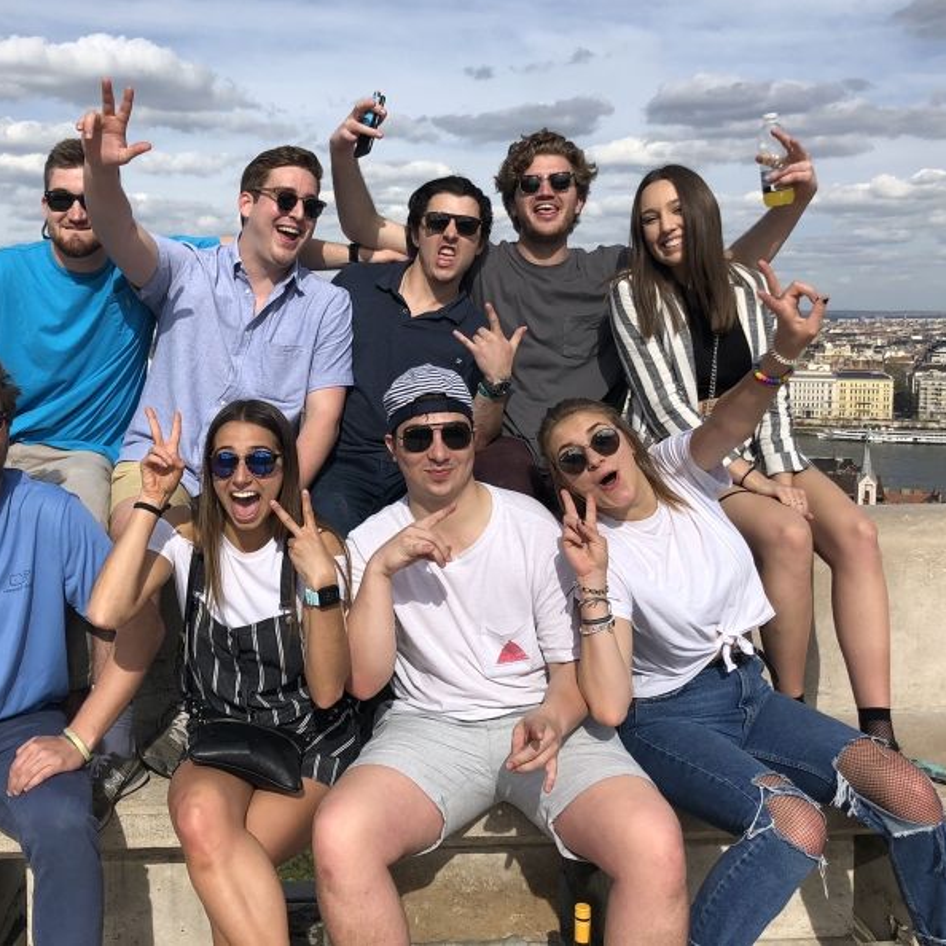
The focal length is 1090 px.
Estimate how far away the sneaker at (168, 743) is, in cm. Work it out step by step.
Edges: (189, 716), (147, 767)
True span across the view ≈ 17.5 cm
Apparent span = sqrt((189 - 147)^2 + (767 - 716)^2) = 66 px
Depth = focal length * true span / apparent span = 1090 * 17.5 / 66 = 289.0 cm
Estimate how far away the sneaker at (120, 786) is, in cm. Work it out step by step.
Edges: (104, 758), (104, 826)
True span across the view ≈ 17.5 cm
Apparent span = 826 - 758 = 68 px
Depth = focal length * true span / apparent span = 1090 * 17.5 / 68 = 280.5 cm
